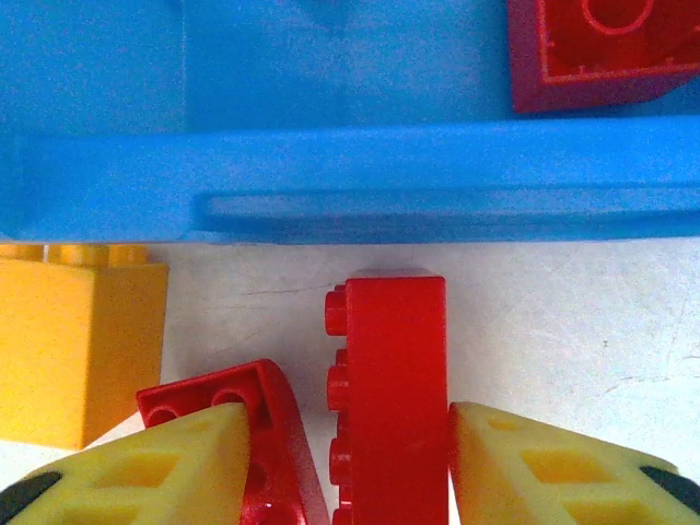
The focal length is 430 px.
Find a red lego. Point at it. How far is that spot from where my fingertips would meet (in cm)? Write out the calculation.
Where the fingertips would meet: pixel (347, 426), depth ≈ 9.3 cm
Red lego: pixel (387, 382), depth ≈ 8.2 cm
Forward = object depth - fingertip depth = 8.2 - 9.3 = -1.1 cm
Right of the fingertips ≈ 0.8 cm
Down from the fingertips ≈ -1.3 cm
Distance = sqrt(forward^2 + right^2 + down^2) = sqrt((-1.1)^2 + 0.8^2 + (-1.3)^2) = 1.9 cm
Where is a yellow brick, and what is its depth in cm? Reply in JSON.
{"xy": [81, 325], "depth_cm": 8.7}
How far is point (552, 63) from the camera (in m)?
0.097
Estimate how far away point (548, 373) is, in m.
0.110
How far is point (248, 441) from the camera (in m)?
0.092
